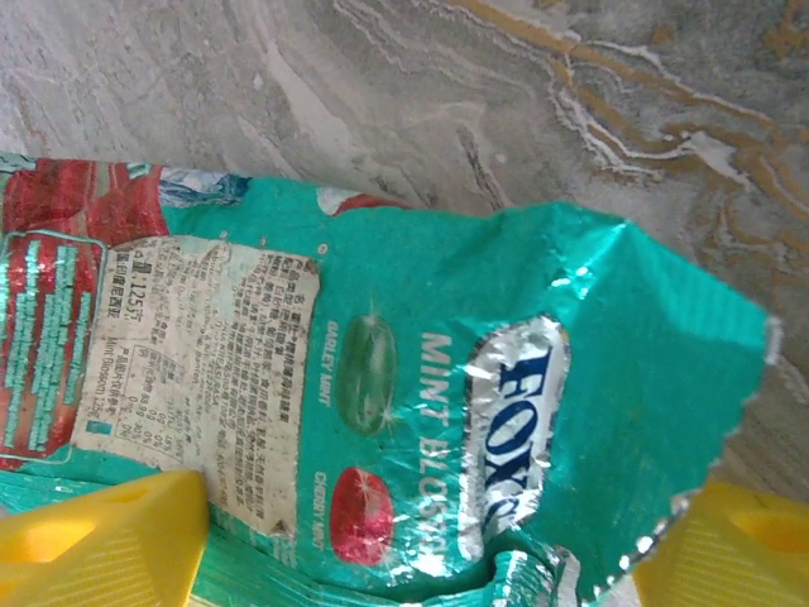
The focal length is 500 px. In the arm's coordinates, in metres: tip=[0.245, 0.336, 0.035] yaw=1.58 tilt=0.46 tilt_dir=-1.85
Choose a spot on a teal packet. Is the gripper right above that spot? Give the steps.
Teal packet: pixel (425, 405)
Where the gripper would land: (411, 491)
Error right in the picture ≈ 0.010 m
Error up in the picture ≈ 0.029 m
Picture right, in the arm's axes = (cos(yaw), sin(yaw)) = (cos(1.58), sin(1.58)) = (-0.009, 1.000)
Picture up, in the arm's axes = (-sin(yaw), cos(yaw)) = (-1.000, -0.009)
Move = error right × picture right + error up × picture up = 0.010 × (-0.009, 1.000) + 0.029 × (-1.000, -0.009) = (-0.029, 0.010) m
Goal = tip + move = (0.245, 0.336) + (-0.029, 0.010) = (0.216, 0.346) m
Length of the move = √((-0.029)² + 0.010²) = 0.031 m
Lined up (within 0.02 m)? 0.031 ≥ 0.02, so no
